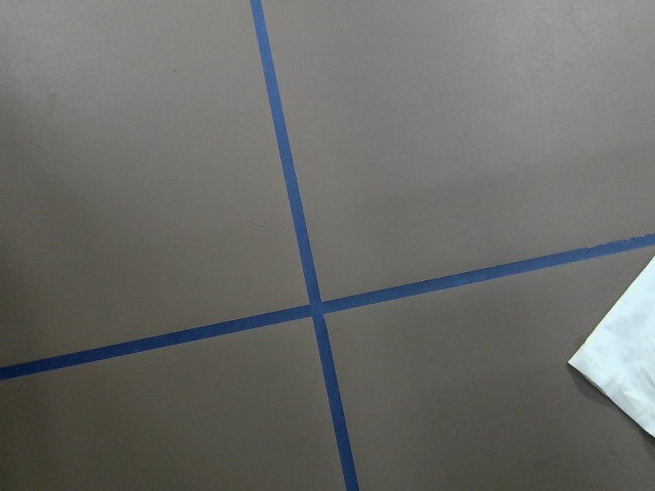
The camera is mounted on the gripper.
Prompt: Depth reading at pixel [501, 285]? Report lengths in cm.
Response: approximately 39.1 centimetres

Prompt: So how far is pixel [357, 412] from pixel [4, 234]? Report lengths in cm.
Response: approximately 32.8 centimetres

Prompt: Say how far pixel [418, 244] is from pixel [501, 285]. Report lengths in cm.
Response: approximately 7.6 centimetres

Prompt: Report the depth value at pixel [418, 244]. Report lengths in cm.
Response: approximately 39.6 centimetres

